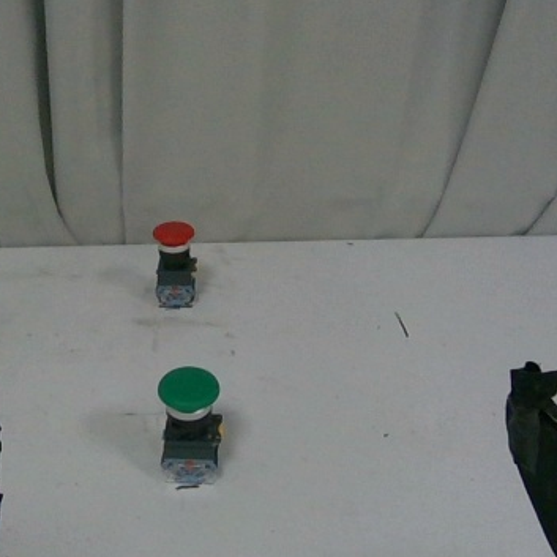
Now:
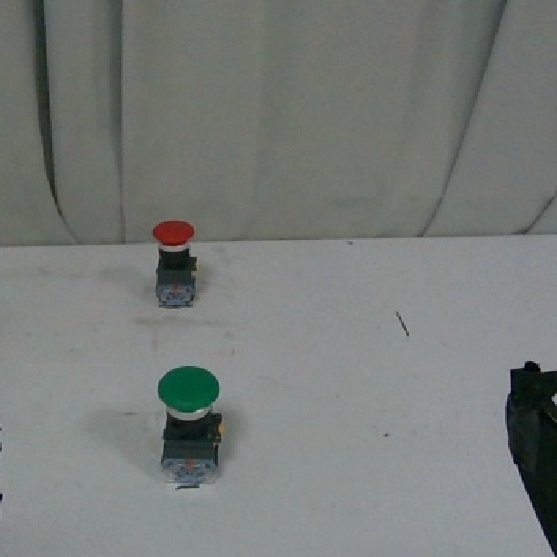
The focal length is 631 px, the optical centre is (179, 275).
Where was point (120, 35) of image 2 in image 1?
[120, 37]
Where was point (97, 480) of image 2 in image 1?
[97, 480]
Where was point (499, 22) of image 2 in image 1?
[498, 24]
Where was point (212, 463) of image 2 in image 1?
[212, 463]
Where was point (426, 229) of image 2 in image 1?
[425, 230]
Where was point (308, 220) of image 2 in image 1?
[308, 221]
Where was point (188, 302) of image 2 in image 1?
[188, 302]
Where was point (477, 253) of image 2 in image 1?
[476, 254]
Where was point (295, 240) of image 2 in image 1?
[295, 241]
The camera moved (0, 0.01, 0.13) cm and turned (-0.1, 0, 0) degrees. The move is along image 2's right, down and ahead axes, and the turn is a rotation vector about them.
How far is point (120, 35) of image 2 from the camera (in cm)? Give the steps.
In image 1: (120, 37)
Lens distortion: small
With the camera's turn undone = (120, 37) rotated by (0.1, 0, 0) degrees = (120, 36)
Shift in y = 36 - 35 = 1 px, too small to triangulate
Depth ~ 55.9 cm
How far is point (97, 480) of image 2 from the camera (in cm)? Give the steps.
In image 1: (97, 480)
Lens distortion: small
With the camera's turn undone = (97, 480) rotated by (0.1, 0, 0) degrees = (97, 479)
Shift in y = 479 - 480 = -1 px, too small to triangulate
Depth ~ 42.1 cm
